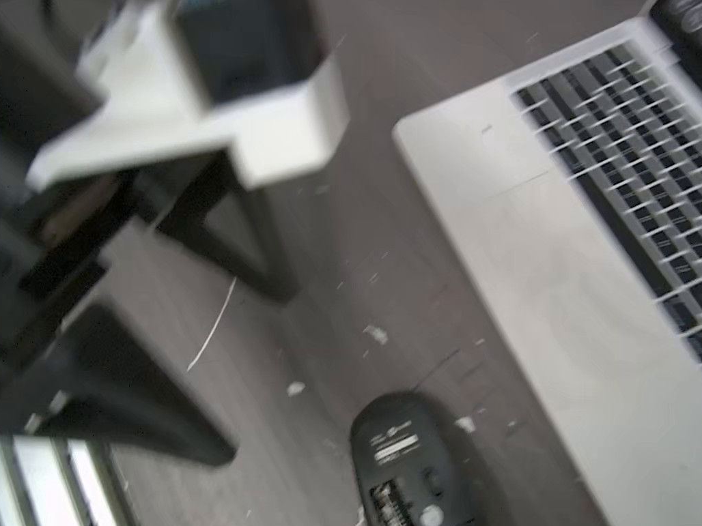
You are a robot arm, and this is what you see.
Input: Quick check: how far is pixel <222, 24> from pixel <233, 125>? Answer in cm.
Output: ~2.2 cm
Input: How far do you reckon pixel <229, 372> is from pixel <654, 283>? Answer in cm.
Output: Straight line: 27.2 cm.
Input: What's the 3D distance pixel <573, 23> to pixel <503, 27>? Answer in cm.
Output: About 5.5 cm apart.
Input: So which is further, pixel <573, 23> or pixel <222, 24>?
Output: Pixel <573, 23> is the farther one.
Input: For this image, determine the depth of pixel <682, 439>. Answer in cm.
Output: Somewhere near 23.9 cm.
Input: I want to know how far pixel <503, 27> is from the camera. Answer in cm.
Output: Maybe 37.9 cm.
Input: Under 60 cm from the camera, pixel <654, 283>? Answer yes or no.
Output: yes
